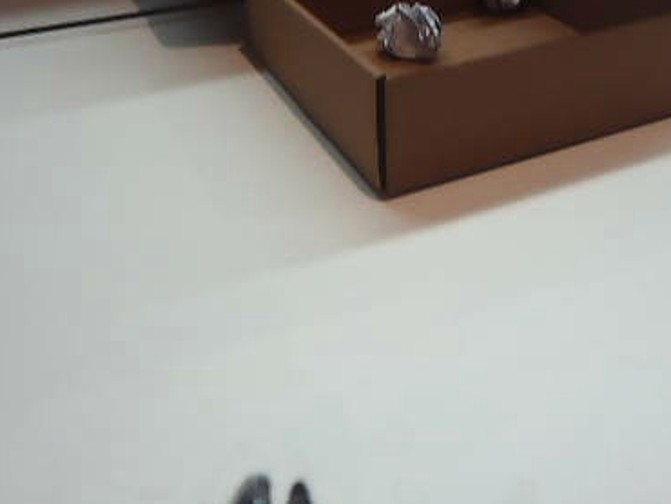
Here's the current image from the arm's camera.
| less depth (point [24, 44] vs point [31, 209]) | point [31, 209] |
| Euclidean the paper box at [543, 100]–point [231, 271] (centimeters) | 17.0 |
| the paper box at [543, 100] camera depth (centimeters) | 39.1 |
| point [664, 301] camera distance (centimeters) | 32.4 |
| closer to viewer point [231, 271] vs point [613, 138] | point [231, 271] |
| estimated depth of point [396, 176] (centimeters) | 38.4 |
